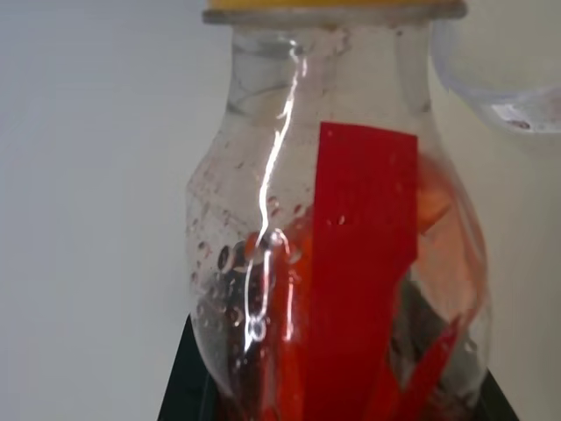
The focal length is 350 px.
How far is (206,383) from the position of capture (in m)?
0.061

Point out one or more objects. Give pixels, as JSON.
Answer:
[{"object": "red-orange drink", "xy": [290, 350]}]

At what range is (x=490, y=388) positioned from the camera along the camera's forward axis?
69 millimetres

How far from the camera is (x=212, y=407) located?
6.0 centimetres

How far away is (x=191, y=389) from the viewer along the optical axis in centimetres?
6.0

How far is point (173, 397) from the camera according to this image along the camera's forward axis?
5.9 cm

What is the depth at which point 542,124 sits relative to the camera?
0.223m

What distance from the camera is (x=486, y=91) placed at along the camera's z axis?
0.257 m
